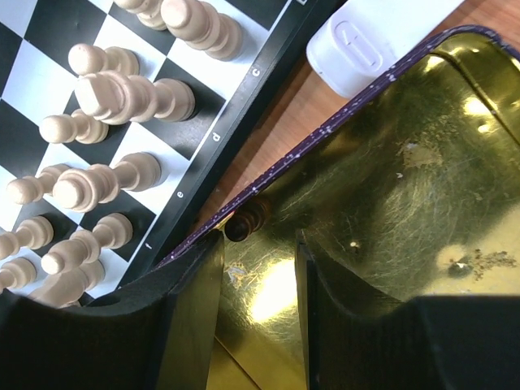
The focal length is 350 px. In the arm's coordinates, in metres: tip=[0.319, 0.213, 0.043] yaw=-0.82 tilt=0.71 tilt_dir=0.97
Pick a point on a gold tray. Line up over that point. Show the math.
Gold tray: pixel (453, 192)
Spot straight below the gripper: (266, 227)
Offset right in the picture ≈ 0.081 m
Offset up in the picture ≈ 0.020 m
Picture right, in the arm's axes = (cos(yaw), sin(yaw)) = (cos(-0.82), sin(-0.82)) = (0.682, -0.731)
Picture up, in the arm's axes = (-sin(yaw), cos(yaw)) = (0.731, 0.682)
Move = offset right × picture right + offset up × picture up = 0.081 × (0.682, -0.731) + 0.020 × (0.731, 0.682) = (0.070, -0.046) m
Goal = tip + move = (0.319, 0.213) + (0.070, -0.046) = (0.389, 0.167) m
Length of the move = √(0.070² + (-0.046)²) = 0.084 m
Already lined up (within 0.02 m)? 0.084 ≥ 0.02, so no
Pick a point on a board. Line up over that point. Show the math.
Board: pixel (3, 77)
Spot straight below the gripper: (266, 227)
Offset right in the picture ≈ -0.123 m
Offset up in the picture ≈ 0.070 m
Picture right, in the arm's axes = (cos(yaw), sin(yaw)) = (cos(-0.82), sin(-0.82)) = (0.682, -0.731)
Picture up, in the arm's axes = (-sin(yaw), cos(yaw)) = (0.731, 0.682)
Move = offset right × picture right + offset up × picture up = -0.123 × (0.682, -0.731) + 0.070 × (0.731, 0.682) = (-0.033, 0.138) m
Goal = tip + move = (0.319, 0.213) + (-0.033, 0.138) = (0.286, 0.351) m
Length of the move = √((-0.033)² + 0.138²) = 0.142 m
Already lined up (within 0.02 m)? 0.142 ≥ 0.02, so no
